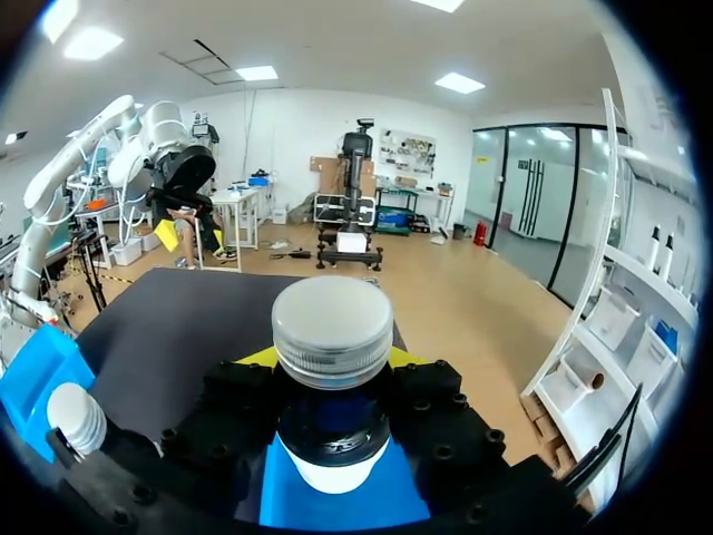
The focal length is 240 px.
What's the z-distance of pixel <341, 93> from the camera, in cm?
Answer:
348.1 centimetres
